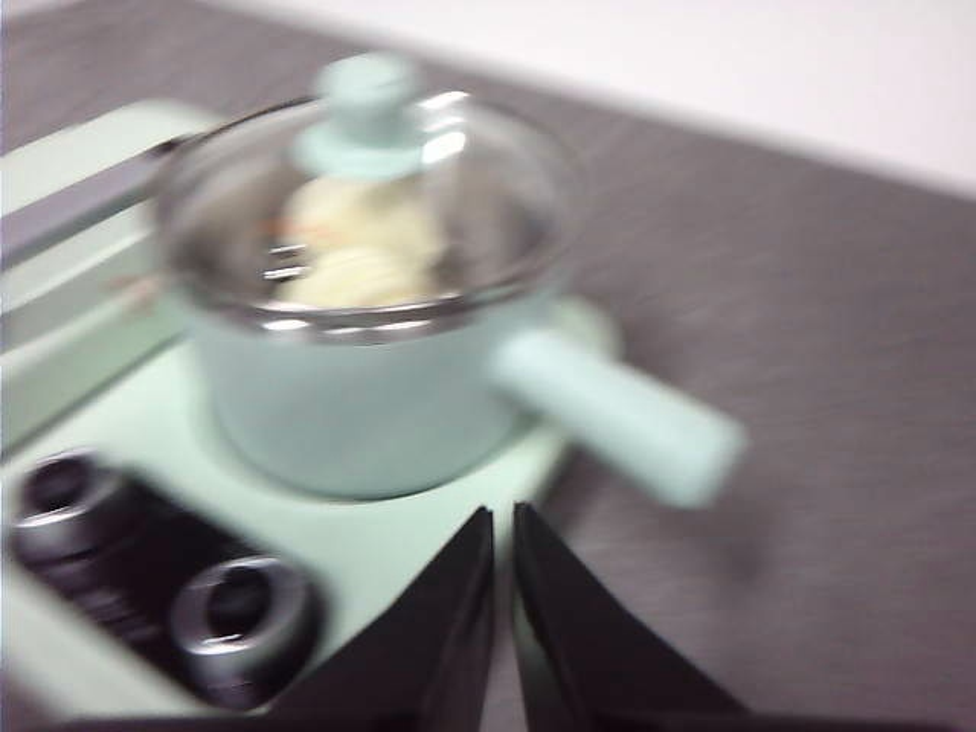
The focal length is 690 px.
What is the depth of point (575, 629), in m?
0.081
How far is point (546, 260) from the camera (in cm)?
23.1
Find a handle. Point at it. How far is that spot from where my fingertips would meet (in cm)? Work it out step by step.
Where the fingertips would meet: pixel (505, 528), depth ≈ 12.3 cm
Handle: pixel (665, 438), depth ≈ 20.9 cm
Forward = object depth - fingertip depth = 20.9 - 12.3 = 8.6 cm
Right of the fingertips ≈ 4.9 cm
Down from the fingertips ≈ -0.7 cm
Total distance = √(forward² + right² + down²) = √(8.6² + 4.9² + (-0.7)²) = 9.9 cm
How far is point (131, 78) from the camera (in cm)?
68.5
